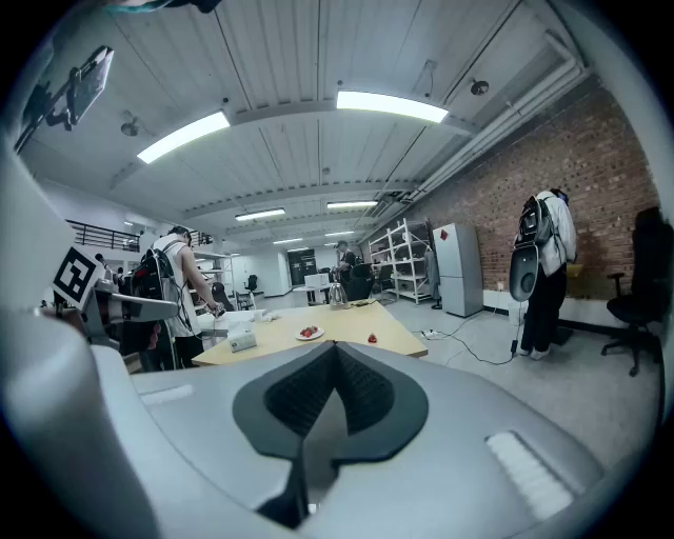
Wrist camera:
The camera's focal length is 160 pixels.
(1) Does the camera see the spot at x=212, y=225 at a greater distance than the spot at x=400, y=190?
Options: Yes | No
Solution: Yes
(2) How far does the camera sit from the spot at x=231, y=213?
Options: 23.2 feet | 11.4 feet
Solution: 11.4 feet
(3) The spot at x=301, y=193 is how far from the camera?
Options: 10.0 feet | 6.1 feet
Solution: 10.0 feet
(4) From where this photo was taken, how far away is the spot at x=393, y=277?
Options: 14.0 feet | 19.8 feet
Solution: 14.0 feet
